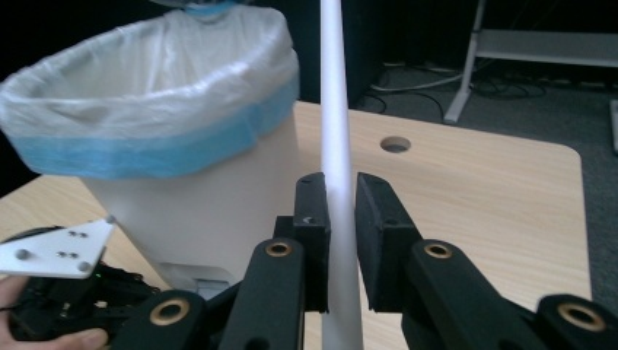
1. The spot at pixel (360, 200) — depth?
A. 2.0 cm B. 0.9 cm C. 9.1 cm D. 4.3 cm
C.
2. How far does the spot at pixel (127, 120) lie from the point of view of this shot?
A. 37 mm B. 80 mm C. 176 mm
C.
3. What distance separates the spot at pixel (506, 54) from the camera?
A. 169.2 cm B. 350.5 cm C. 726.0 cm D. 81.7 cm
A.
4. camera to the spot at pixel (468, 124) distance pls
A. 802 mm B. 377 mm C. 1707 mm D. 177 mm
C.
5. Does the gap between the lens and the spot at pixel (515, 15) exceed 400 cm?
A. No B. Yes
A.
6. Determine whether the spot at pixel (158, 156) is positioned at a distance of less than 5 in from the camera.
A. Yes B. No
B.
